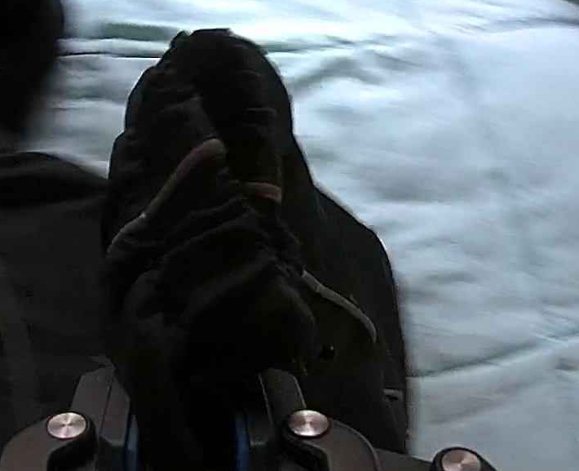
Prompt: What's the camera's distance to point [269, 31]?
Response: 45.6 centimeters

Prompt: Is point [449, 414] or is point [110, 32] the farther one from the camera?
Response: point [110, 32]

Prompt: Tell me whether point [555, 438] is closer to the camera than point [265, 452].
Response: no

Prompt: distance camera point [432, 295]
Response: 36.0 centimeters

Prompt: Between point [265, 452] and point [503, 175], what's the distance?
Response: 37.6 centimeters

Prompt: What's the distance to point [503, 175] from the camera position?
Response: 39.3 centimeters

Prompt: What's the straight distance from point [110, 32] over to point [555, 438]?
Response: 51.4 centimeters

